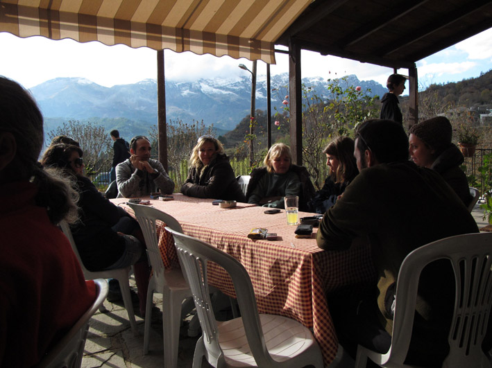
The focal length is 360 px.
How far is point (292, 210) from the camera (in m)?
2.238
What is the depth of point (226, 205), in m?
3.045
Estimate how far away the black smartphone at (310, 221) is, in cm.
218.9
